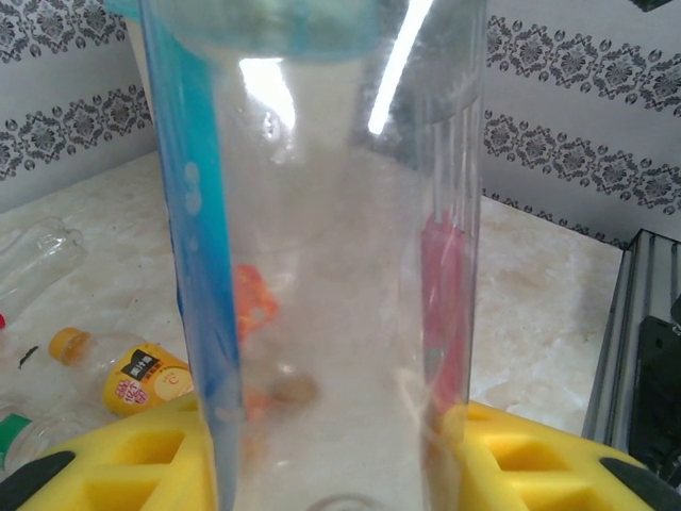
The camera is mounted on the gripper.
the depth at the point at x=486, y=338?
45.5cm.

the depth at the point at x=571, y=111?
61.5cm.

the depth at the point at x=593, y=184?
65.0cm.

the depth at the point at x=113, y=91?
61.7cm.

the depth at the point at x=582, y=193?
66.6cm.

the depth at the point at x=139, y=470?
6.0cm.

